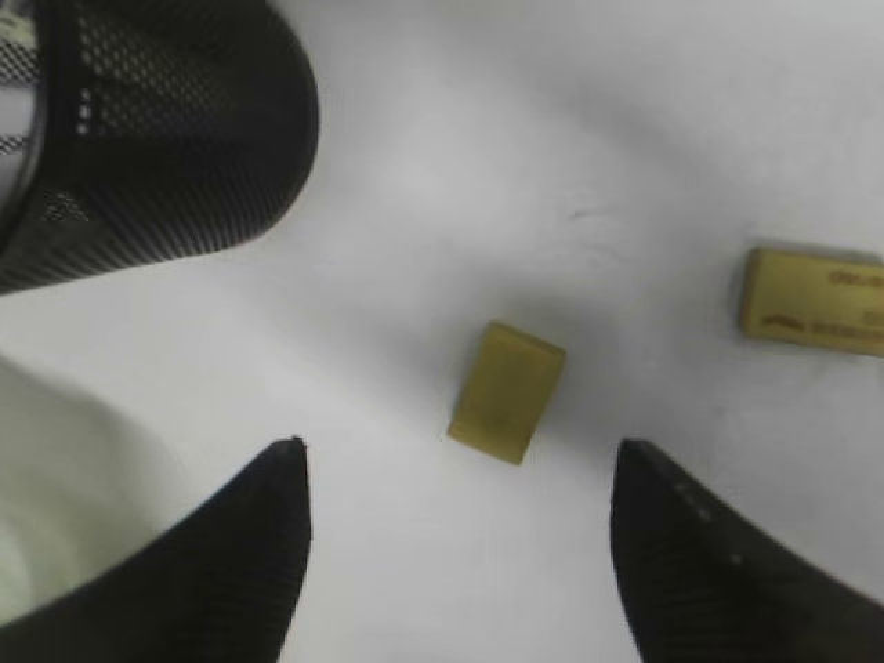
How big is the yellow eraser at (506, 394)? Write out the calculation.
Actual size: about 3.5 cm
Edges: (484, 451), (530, 335)
Size in the image = sqrt((530 - 484)^2 + (451 - 335)^2) = 125 px
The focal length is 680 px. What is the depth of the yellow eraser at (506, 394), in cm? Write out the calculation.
Distance from the camera = focal length * actual size / size in the image = 680 * 3.5 / 125 = 19.0 cm
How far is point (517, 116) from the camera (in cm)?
17.6
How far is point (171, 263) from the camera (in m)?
0.199
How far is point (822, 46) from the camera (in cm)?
16.3
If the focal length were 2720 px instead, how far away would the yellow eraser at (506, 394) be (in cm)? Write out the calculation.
Distance from the camera = focal length * actual size / size in the image = 2720 * 3.5 / 125 = 76.2 cm
